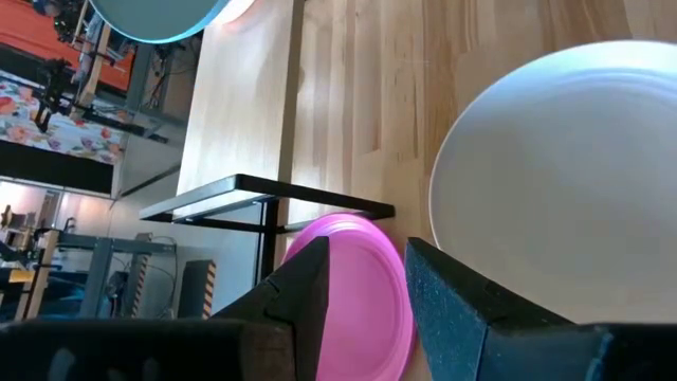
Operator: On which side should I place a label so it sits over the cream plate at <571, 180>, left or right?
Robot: right
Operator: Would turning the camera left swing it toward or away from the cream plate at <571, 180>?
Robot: away from
